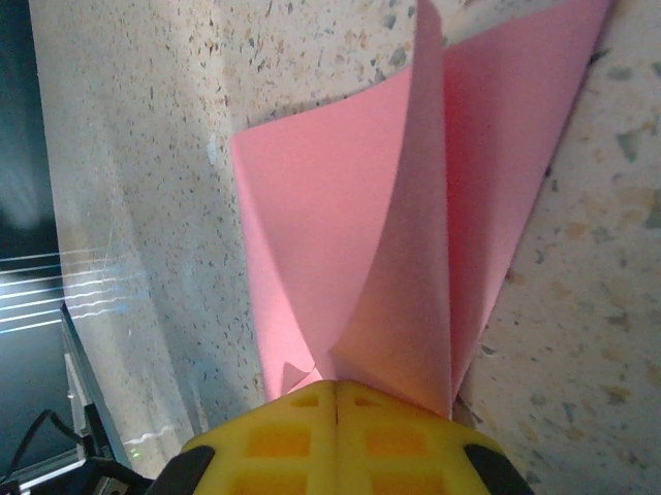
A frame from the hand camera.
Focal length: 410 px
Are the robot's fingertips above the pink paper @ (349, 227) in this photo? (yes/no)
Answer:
no
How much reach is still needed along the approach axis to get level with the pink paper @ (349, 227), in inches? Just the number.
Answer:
0.6
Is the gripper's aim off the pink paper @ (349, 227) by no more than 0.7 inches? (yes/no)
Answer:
no
